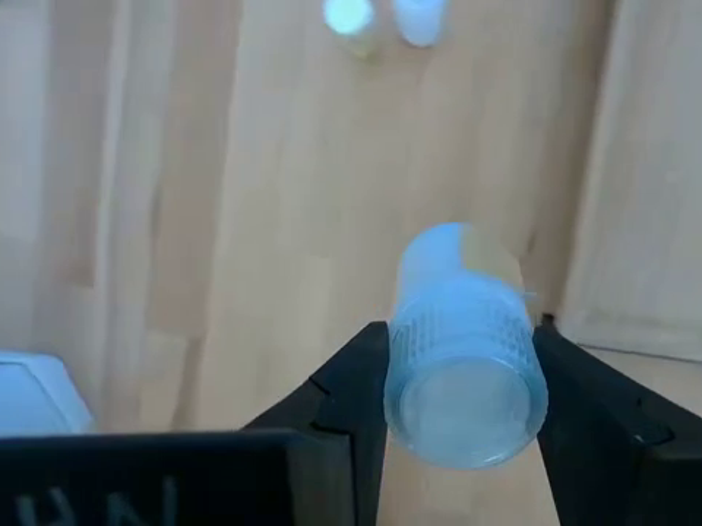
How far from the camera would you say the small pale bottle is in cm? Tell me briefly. Depth: 8.4 cm.
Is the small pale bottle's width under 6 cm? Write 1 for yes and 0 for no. 1
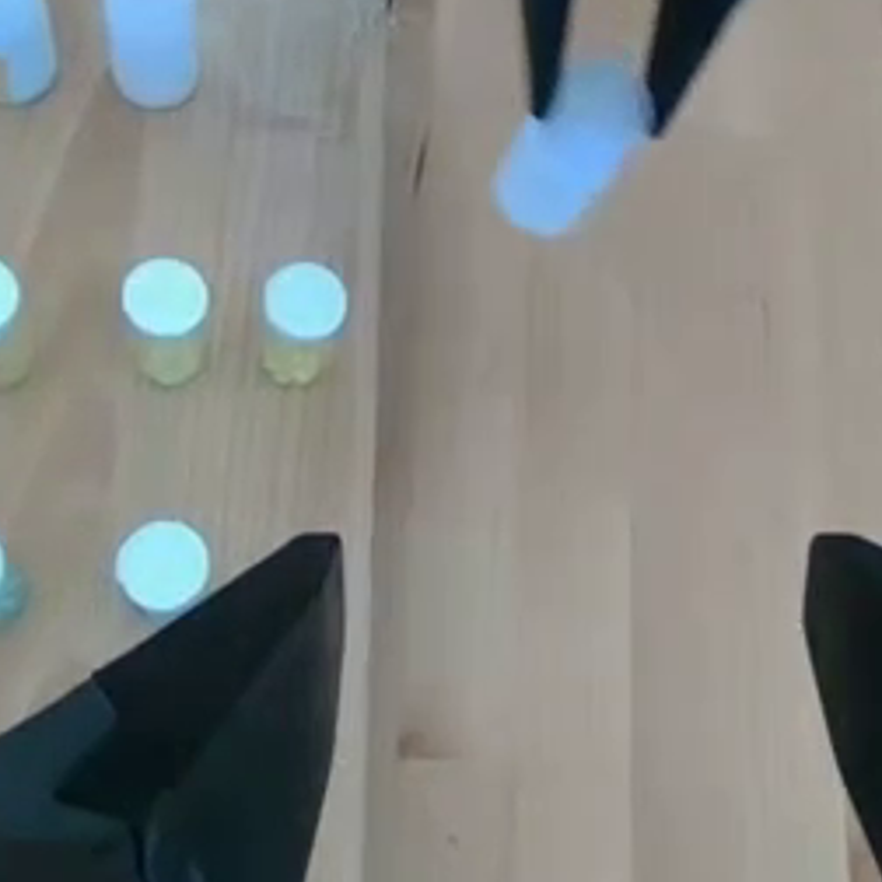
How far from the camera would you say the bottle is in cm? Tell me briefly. Depth: 33.9 cm.
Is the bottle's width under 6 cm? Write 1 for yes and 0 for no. 1
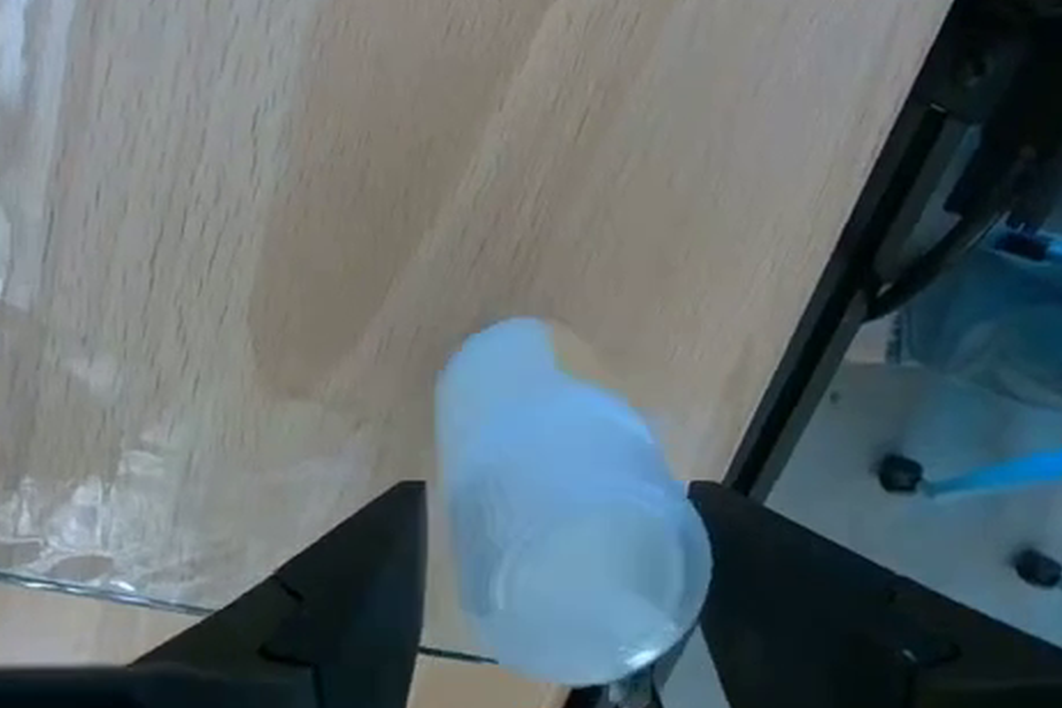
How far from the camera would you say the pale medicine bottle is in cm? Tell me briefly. Depth: 9.2 cm.
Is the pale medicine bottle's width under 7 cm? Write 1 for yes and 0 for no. 1
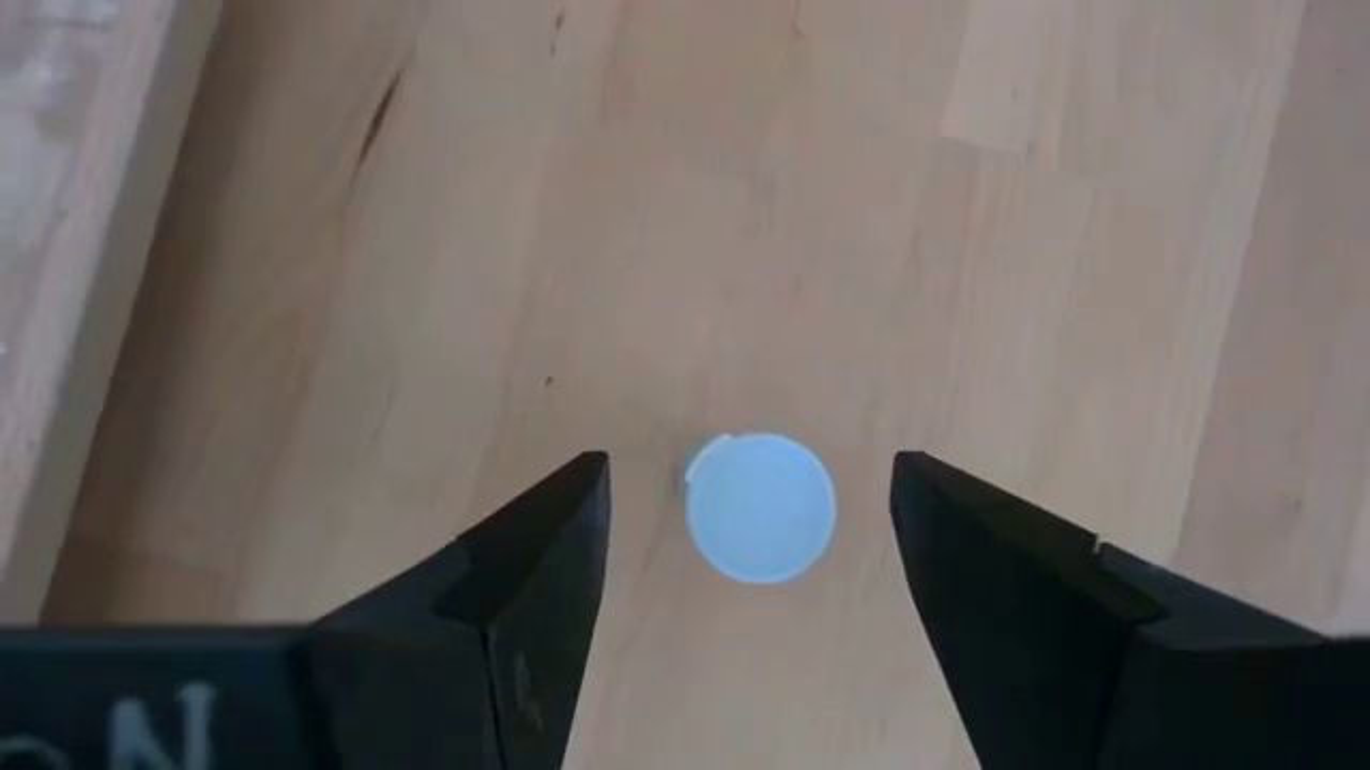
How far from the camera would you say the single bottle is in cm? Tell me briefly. Depth: 11.8 cm.
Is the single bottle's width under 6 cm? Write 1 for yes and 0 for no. 1
